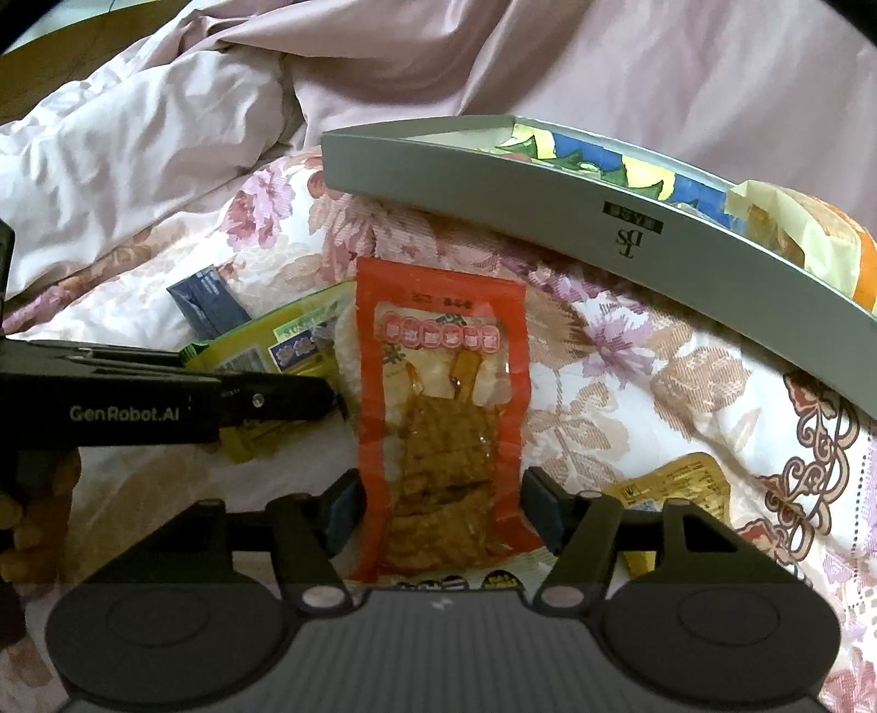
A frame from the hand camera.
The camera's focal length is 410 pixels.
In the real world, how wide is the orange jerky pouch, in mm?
~57 mm
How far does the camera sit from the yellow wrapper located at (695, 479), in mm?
~148 mm
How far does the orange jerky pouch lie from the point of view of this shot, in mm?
~147 mm
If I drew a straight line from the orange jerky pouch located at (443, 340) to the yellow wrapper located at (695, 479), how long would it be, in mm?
~123 mm
